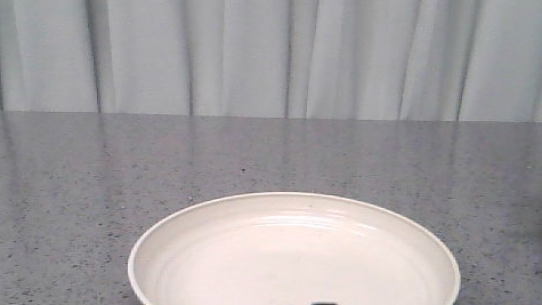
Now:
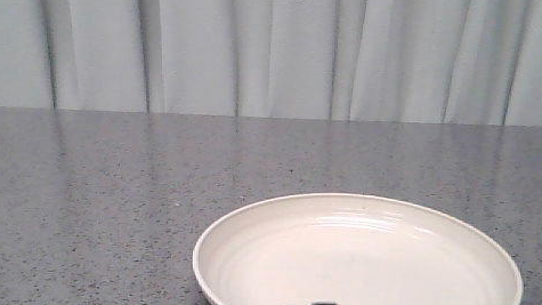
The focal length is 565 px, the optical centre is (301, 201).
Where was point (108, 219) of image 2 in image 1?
[49, 224]
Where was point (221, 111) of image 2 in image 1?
[175, 110]
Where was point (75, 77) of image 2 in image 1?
[22, 77]
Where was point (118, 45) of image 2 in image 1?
[65, 44]
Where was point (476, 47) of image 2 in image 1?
[428, 44]
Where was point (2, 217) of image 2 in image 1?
out of view
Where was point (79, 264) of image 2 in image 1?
[13, 271]
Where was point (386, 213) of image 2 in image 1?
[332, 211]
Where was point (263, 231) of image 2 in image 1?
[206, 232]
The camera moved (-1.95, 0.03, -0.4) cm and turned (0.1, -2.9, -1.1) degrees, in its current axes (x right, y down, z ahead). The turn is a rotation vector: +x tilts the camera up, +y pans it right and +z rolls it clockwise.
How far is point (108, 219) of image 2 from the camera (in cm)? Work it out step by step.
Same point in image 1: (49, 224)
Lens distortion: small
Corrected for the turn = (49, 224) rotated by (-0.1, 2.9, 1.1) degrees = (82, 220)
Disparity in x = 82 - 108 = -26 px
Pixels from centre = 82 - 301 = -219 px
Depth = (focal length * move right - pixels from centre * move ahead) / disparity = (565 * (-1.95) - (-219) * (-0.4)) / (-26) = (-1101.75 - 87.6) / (-26) = -1189.35 / (-26) = 45.7 cm
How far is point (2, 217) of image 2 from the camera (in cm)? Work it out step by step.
Same point in image 1: out of view, so can't triangulate
Depth by eye ≈ 45.6 cm
